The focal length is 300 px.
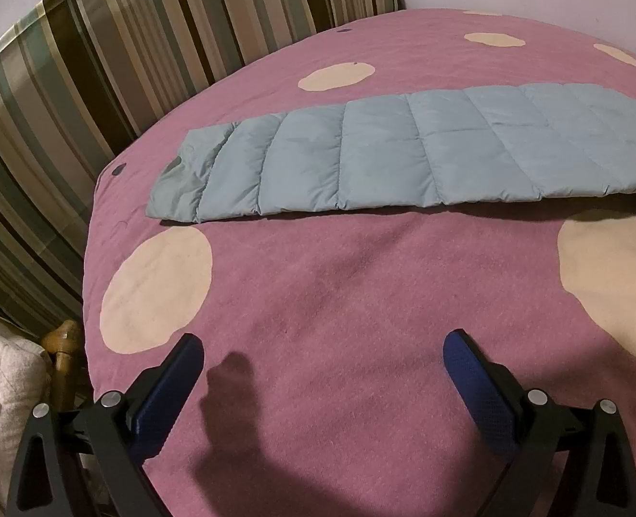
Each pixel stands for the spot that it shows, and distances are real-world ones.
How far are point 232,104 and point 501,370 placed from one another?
0.434m

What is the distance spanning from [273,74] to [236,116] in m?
0.160

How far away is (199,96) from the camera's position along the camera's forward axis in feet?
1.658

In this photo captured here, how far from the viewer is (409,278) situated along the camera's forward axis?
0.403 ft

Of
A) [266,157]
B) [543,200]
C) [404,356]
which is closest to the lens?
[404,356]

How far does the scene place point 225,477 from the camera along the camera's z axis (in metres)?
0.084

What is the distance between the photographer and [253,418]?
0.100 m

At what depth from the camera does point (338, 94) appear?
0.290 metres

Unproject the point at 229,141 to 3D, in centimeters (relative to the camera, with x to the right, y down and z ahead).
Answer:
(-7.4, -9.8, 22.6)

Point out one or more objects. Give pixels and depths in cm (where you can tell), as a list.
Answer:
- pale blue quilted jacket [416,158]: 15.6 cm
- pink blanket [343,316]: 12.0 cm
- striped curtain [103,76]: 36.9 cm
- wooden post [63,341]

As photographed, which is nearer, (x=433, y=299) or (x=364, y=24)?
(x=433, y=299)

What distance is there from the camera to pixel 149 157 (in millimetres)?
349

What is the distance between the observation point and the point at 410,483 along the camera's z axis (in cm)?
7.1

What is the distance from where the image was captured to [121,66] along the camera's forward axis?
384 mm

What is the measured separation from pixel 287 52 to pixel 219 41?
0.156 meters

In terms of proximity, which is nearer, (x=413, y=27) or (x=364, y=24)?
(x=413, y=27)

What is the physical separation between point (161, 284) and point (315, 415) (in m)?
0.124

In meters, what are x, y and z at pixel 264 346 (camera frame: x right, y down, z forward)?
(-0.023, 0.037, 0.120)
